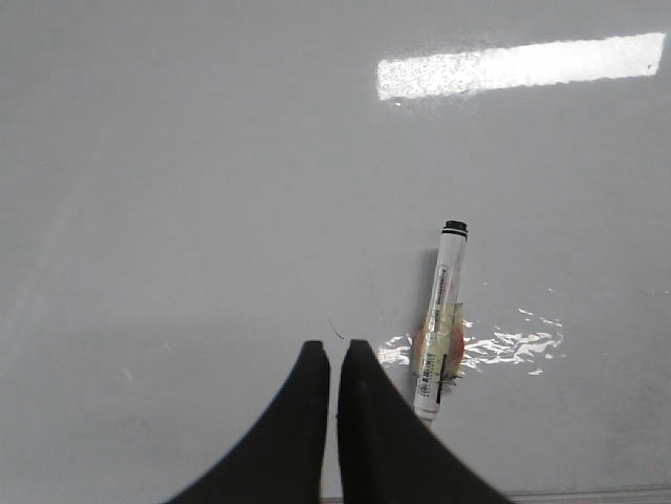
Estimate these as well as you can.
**Please tell me the depth of the spot at pixel (x=478, y=250) as seen from the camera.**
roughly 33.7 centimetres

**distance camera the spot at pixel (x=113, y=387)**
roughly 32.2 centimetres

**Hey, which is nearer the camera, the spot at pixel (x=485, y=38) or the spot at pixel (x=329, y=421)?**
the spot at pixel (x=329, y=421)

**Need depth of the spot at pixel (x=457, y=385) from the camera.**
roughly 32.0 centimetres

**Estimate how far from the lens the spot at pixel (x=155, y=473) is.**
roughly 31.2 centimetres

**Quick one: depth of the spot at pixel (x=49, y=350)?**
roughly 32.7 centimetres

